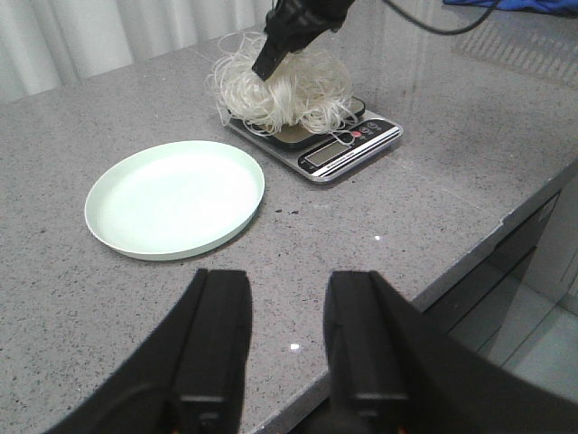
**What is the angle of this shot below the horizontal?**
42 deg.

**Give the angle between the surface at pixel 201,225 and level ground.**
2 deg.

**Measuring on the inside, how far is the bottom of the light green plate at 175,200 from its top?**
0.016 m.

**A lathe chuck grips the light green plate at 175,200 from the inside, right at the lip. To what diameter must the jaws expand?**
0.174 m.

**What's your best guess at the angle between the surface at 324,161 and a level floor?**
4 deg.

